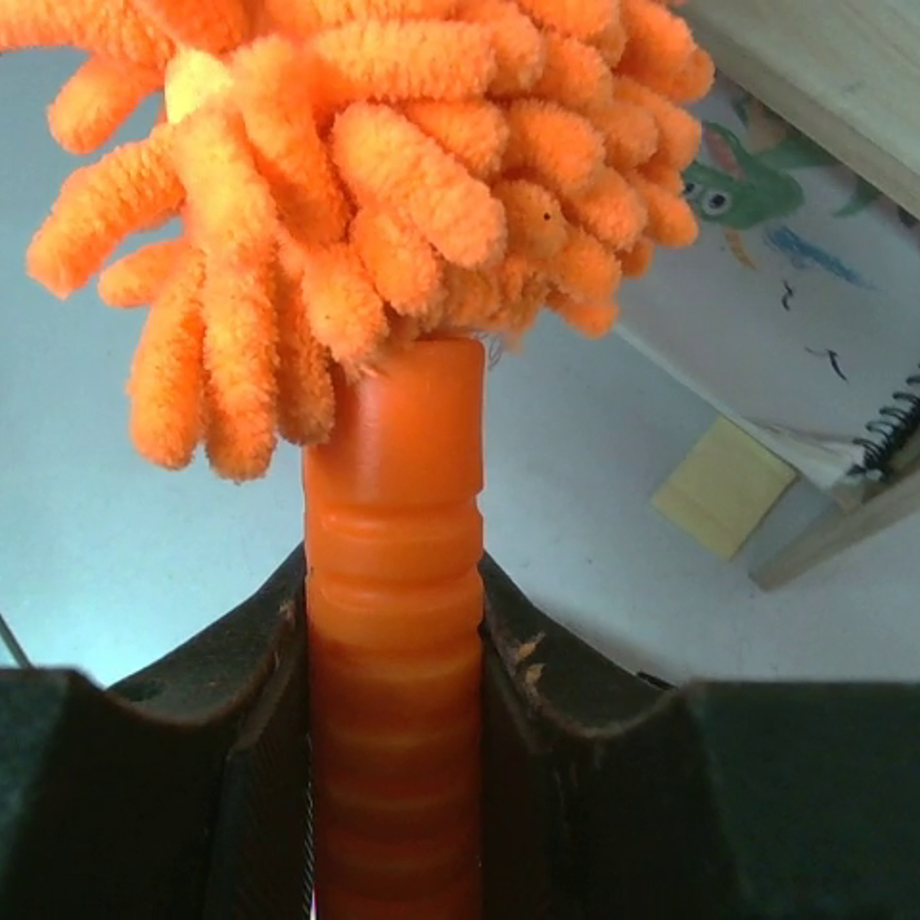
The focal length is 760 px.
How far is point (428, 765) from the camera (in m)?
0.098
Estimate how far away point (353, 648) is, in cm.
9.7
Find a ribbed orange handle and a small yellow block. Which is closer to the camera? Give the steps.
Ribbed orange handle: pixel (395, 480), depth: about 9.3 cm
Small yellow block: pixel (723, 489), depth: about 41.2 cm
Comparison: 9.3 < 41.2
Closer: ribbed orange handle
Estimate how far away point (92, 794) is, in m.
0.040
